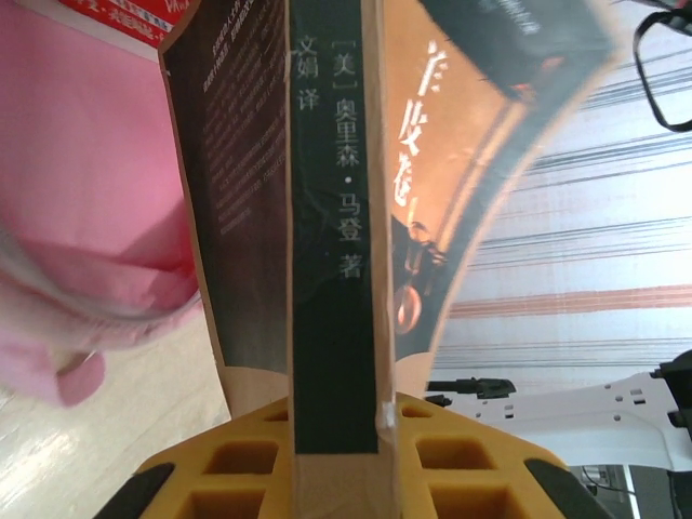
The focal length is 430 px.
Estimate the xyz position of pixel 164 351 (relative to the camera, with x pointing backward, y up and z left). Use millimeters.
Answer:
(-288, -63, 121)

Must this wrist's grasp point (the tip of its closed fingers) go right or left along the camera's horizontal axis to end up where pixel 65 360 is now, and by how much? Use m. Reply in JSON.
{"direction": "left", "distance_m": 0.150}

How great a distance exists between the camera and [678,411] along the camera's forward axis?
314 mm

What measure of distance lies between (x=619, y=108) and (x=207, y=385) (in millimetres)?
572

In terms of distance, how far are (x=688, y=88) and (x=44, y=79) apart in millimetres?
643

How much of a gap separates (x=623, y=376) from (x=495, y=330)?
213mm

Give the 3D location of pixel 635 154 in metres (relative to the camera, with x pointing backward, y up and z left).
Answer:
(-0.545, 0.137, -0.381)

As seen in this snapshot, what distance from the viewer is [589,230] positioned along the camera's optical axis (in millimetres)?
601

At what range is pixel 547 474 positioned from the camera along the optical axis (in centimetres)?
6.0

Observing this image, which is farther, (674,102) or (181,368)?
(674,102)

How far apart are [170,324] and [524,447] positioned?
0.27 meters

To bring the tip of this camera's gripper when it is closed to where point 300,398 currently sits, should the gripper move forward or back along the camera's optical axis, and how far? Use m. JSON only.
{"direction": "back", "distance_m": 0.038}

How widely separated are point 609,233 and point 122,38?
0.62 metres

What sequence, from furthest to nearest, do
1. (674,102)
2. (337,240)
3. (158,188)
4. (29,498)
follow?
1. (674,102)
2. (158,188)
3. (29,498)
4. (337,240)

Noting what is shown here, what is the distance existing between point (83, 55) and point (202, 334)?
0.20 m

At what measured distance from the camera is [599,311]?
64.8 cm

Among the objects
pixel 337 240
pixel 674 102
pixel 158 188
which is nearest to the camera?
pixel 337 240

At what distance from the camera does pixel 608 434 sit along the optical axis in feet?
1.09

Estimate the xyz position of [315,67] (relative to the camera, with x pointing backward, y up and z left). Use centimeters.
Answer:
(-6.2, 2.8, 0.4)

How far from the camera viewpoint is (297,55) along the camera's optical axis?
0.06 m

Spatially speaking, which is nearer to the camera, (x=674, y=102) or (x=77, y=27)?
(x=77, y=27)

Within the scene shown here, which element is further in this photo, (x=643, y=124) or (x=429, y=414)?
(x=643, y=124)

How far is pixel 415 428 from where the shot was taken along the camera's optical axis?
0.241ft

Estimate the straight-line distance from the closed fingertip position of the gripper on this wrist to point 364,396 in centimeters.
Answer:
4.2

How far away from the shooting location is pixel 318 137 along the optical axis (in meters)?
0.06

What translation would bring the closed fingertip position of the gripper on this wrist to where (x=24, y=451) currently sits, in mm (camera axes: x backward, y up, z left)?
(-109, -58, 155)

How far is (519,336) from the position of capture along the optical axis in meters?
0.70
